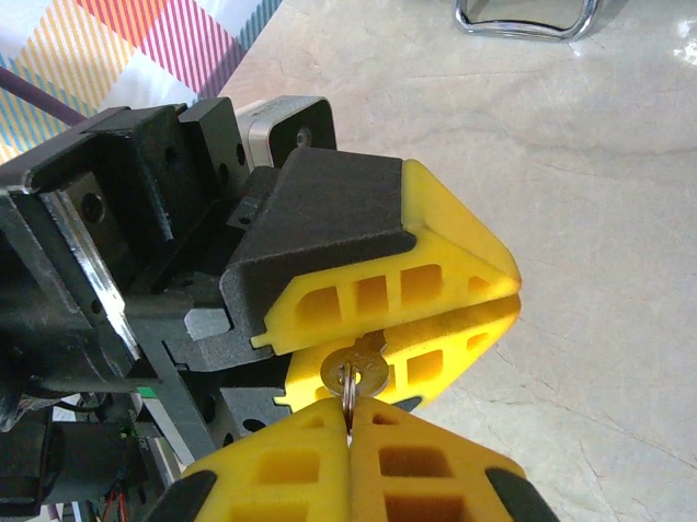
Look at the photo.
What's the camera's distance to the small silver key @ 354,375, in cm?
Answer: Around 9.8 cm.
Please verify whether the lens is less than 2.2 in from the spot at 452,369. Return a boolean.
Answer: False
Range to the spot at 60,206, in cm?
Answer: Estimated at 7.6 cm.
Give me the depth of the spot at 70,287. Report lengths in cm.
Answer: About 8.4 cm.
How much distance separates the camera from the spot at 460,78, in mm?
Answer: Looks like 316 mm.
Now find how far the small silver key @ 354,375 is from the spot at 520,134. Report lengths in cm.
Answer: It's about 23.4 cm.
